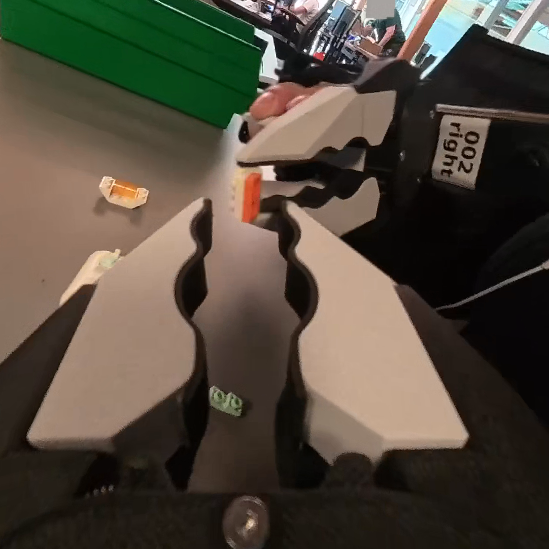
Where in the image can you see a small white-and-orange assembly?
(125,191)

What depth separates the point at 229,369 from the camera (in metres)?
0.213

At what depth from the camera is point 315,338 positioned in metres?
0.083

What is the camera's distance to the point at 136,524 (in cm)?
5.1

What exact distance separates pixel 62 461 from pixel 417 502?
0.050 meters

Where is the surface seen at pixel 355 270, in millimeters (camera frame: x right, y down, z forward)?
(19, -2, 101)

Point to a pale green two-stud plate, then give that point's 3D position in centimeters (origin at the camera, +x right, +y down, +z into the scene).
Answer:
[226, 402], at (-2.3, 5.8, 19.2)

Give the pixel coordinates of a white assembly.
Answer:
[92, 272]

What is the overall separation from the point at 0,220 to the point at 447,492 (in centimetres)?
24.3

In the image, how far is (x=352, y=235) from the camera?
8.43 inches

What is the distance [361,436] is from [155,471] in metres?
0.032

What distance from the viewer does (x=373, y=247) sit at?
1.072 feet

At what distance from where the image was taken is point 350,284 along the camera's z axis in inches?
3.81

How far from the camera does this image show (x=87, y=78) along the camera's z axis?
0.426 m

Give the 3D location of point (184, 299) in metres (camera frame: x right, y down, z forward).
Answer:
(-0.021, 0.005, 0.093)

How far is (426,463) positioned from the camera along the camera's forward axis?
64mm
